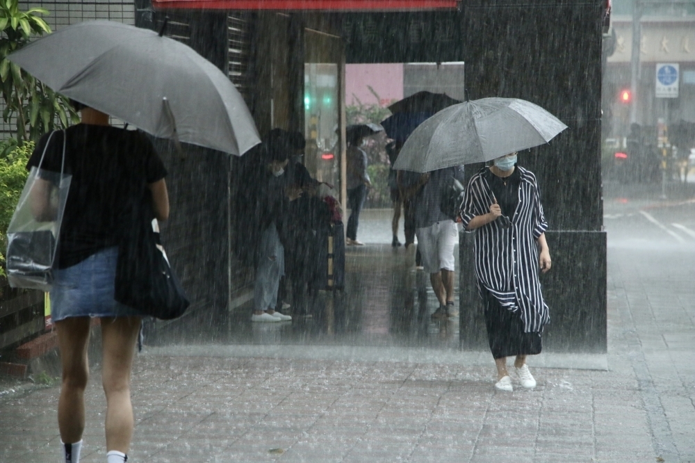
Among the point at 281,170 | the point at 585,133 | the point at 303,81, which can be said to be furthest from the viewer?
the point at 303,81

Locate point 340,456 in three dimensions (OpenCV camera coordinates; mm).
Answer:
(-38, 1175, 10234)

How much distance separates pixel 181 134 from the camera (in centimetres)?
805

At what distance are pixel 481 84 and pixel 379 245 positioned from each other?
59.6 ft

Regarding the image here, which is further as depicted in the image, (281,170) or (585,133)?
(281,170)

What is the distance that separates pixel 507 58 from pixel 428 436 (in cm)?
487

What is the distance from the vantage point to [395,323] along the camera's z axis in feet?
61.3

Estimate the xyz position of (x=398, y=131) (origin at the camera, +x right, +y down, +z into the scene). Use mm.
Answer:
(689, -1346, 26422)

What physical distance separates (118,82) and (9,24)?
6.46m

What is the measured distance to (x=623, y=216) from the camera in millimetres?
46312

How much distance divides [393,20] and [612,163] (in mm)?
43156

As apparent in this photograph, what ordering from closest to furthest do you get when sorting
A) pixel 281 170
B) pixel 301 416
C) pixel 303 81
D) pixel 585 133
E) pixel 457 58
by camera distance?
pixel 301 416 → pixel 585 133 → pixel 281 170 → pixel 303 81 → pixel 457 58

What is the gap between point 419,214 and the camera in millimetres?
19672

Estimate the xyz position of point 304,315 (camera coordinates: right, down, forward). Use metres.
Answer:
(-0.42, 0.83, 19.28)

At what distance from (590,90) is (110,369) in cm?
750

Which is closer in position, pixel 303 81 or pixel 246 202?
pixel 246 202

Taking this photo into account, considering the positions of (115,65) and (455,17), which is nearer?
(115,65)

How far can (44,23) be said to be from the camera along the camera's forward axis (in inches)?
577

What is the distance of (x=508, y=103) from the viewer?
1338 centimetres

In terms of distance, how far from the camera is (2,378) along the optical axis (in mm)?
13328

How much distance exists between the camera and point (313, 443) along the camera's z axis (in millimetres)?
10719

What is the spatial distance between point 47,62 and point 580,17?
7190mm

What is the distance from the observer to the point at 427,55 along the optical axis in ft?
103
